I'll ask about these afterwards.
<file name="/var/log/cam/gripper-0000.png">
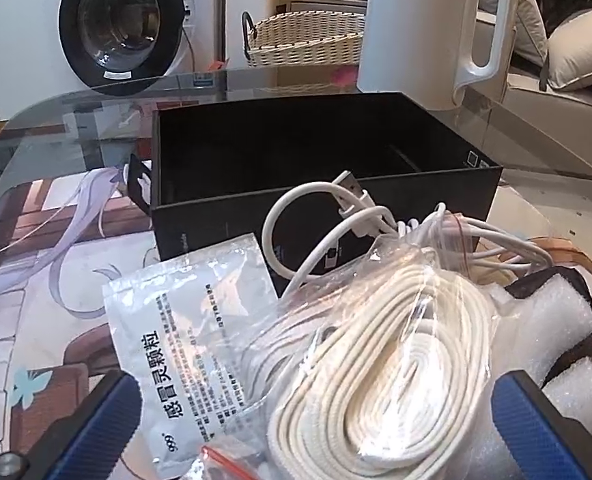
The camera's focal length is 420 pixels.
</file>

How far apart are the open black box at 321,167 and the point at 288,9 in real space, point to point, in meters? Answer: Approximately 1.265 m.
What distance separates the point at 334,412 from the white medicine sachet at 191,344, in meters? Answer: roughly 0.069 m
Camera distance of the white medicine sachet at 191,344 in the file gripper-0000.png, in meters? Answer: It's 0.155 m away.
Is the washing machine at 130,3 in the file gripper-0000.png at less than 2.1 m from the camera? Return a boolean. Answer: True
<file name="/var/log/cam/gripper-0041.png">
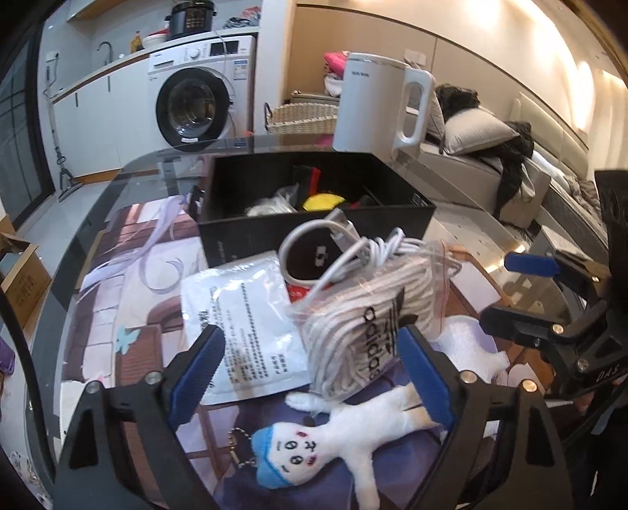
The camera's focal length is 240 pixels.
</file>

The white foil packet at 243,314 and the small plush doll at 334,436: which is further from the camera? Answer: Looks like the white foil packet.
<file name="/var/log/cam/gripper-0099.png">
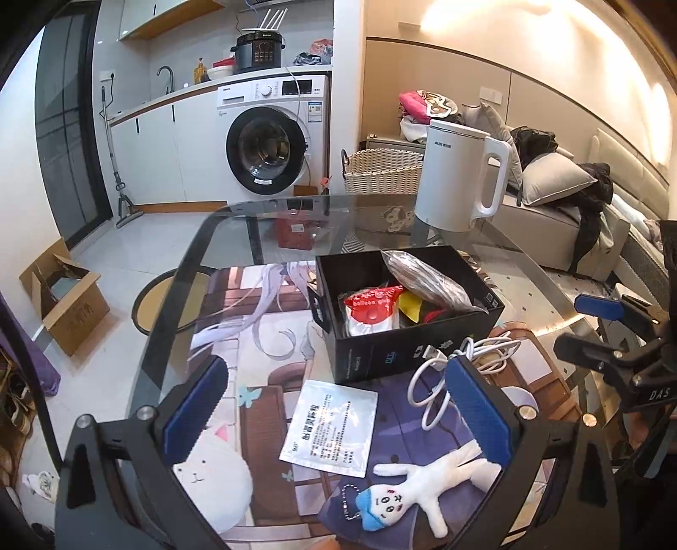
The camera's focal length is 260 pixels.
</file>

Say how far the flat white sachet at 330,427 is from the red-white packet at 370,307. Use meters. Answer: Just about 0.122 m.
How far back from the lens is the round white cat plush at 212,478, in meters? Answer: Its depth is about 0.154 m.
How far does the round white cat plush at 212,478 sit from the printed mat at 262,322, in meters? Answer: Somewhere around 0.190 m.
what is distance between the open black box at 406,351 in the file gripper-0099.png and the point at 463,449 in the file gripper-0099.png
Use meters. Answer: The distance is about 0.106 m.
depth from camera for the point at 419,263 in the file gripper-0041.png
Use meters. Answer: Depth: 0.147 m.
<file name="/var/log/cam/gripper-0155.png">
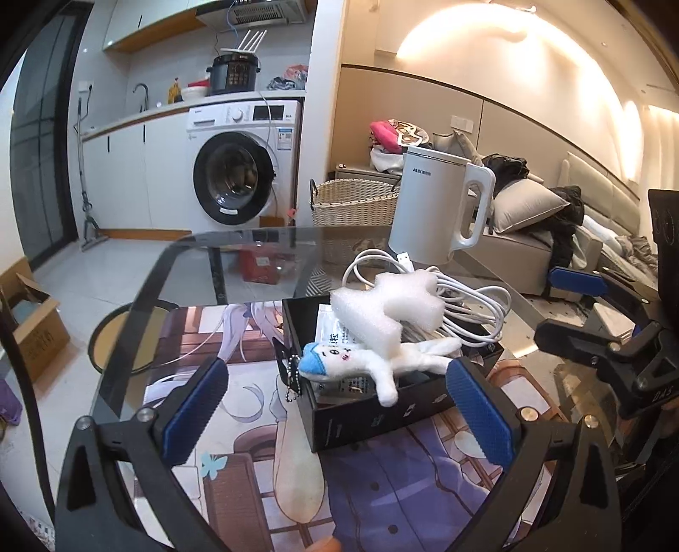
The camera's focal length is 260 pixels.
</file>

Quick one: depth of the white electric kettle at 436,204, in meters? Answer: The camera is 0.446 m from the white electric kettle at 436,204.
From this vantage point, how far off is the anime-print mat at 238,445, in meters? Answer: Depth: 0.174 m.
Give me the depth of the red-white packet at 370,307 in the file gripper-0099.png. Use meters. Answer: Close to 0.254 m.
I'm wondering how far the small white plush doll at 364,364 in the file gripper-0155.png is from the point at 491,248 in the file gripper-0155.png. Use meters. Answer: ~1.220 m
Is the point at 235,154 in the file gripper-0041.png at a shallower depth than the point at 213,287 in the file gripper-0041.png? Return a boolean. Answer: False
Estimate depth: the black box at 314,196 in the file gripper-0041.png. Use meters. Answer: It's about 0.236 m away.
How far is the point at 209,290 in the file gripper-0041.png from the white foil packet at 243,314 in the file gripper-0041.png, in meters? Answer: 0.028 m
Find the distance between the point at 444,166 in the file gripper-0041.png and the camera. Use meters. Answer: About 1.035 m from the camera.
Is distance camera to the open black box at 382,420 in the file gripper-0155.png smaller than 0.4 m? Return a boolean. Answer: True
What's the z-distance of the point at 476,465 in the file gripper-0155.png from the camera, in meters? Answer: 0.166 m.
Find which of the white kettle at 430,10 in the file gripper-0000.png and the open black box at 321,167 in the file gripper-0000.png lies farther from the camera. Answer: The white kettle.
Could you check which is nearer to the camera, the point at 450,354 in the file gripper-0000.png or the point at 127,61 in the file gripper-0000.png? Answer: Going with the point at 450,354 in the file gripper-0000.png.
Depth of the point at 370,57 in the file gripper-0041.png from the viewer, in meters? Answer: Its depth is about 0.312 m.
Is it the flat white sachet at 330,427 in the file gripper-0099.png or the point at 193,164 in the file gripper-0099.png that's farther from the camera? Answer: The point at 193,164 in the file gripper-0099.png is the more distant one.
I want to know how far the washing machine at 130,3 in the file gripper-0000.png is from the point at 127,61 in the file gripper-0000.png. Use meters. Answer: Straight line: 0.220 m.
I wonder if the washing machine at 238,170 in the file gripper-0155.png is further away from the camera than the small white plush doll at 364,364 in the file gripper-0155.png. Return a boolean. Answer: True
